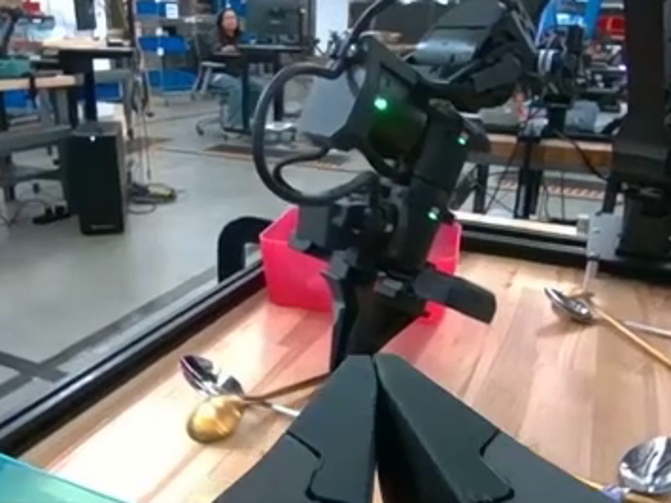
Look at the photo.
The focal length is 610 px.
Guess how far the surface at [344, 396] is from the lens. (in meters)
0.08
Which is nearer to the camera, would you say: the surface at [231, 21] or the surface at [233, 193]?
surface at [233, 193]
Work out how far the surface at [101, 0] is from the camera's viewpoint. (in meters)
4.72
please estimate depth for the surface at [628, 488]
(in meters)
0.35
